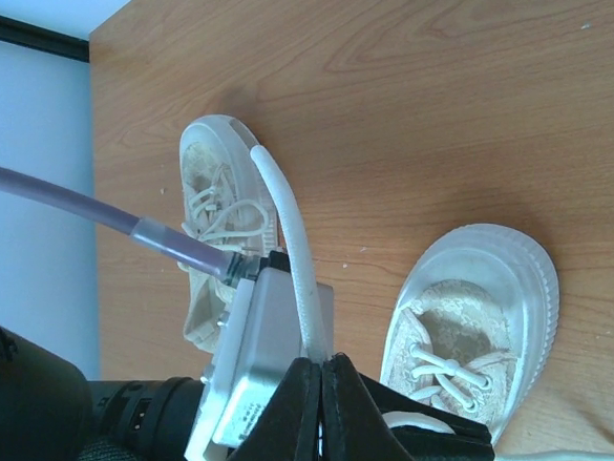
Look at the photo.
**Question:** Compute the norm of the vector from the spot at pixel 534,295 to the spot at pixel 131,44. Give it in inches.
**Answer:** Roughly 24.4in.

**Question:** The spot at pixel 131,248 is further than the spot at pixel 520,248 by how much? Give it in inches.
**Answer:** Roughly 15.2in.

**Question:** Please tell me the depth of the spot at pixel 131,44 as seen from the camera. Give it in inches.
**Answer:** Roughly 23.7in.

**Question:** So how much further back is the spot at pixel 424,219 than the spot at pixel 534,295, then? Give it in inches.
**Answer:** Roughly 3.3in.

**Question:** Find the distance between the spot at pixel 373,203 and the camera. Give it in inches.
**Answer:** Roughly 13.4in.

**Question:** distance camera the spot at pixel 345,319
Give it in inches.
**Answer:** Roughly 14.3in.

